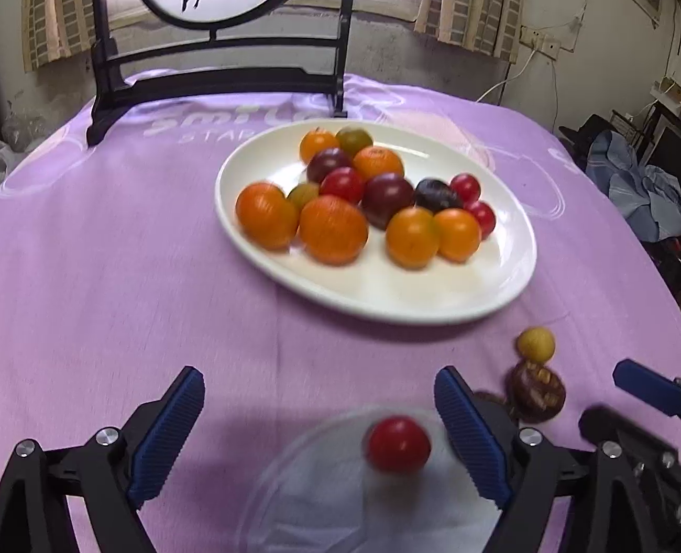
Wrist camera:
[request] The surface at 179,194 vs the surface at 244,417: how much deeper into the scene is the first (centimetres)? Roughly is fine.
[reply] 10
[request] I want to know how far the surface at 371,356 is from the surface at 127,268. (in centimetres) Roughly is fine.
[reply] 18
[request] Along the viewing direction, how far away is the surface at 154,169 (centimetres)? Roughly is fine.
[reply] 27
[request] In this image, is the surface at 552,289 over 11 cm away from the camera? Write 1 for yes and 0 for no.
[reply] 1
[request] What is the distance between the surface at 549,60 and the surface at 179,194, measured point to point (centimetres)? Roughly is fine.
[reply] 132
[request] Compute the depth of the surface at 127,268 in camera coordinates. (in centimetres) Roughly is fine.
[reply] 19
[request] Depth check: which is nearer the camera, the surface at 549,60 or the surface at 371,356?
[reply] surface at 371,356
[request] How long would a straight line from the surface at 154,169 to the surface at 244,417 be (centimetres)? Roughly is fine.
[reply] 26
